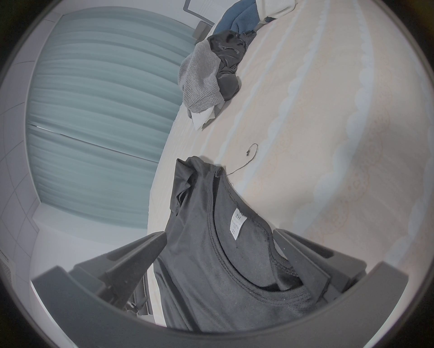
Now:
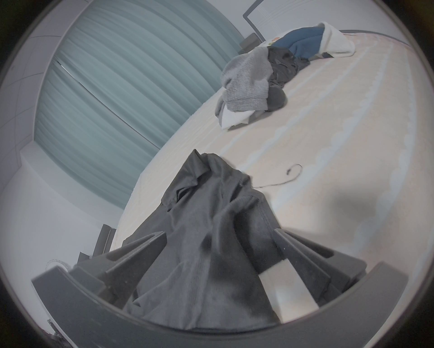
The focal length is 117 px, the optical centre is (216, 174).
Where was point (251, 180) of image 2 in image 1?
[225, 169]
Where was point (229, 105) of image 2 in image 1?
[192, 109]
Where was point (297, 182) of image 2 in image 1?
[255, 160]
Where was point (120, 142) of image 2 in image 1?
[120, 171]
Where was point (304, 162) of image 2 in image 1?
[258, 140]
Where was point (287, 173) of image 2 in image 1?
[247, 154]
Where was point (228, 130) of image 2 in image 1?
[202, 128]
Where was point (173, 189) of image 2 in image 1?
[175, 196]
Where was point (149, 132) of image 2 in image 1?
[143, 151]
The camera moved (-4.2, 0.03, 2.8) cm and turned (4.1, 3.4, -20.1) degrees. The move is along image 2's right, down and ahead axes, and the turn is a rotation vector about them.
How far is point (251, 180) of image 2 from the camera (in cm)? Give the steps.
Match in image 1: (225, 169)
Lens distortion: small
Corrected for the turn = (225, 169) rotated by (-4.1, -3.4, 20.1) degrees = (218, 179)
Parallax in x = 218 - 251 = -33 px
Pixels from centre = 218 - 216 = 2 px
Depth = (focal length · move right - pixels from centre · move ahead) / parallax = (117 · (-4.2) - 2 · 2.8) / (-33) = (-491.4 - 5.6) / (-33) = -497 / (-33) = 15.1 cm
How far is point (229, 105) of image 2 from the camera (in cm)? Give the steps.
Match in image 1: (192, 109)
Lens distortion: too large to triangulate
Estimated depth ≈ 20.5 cm
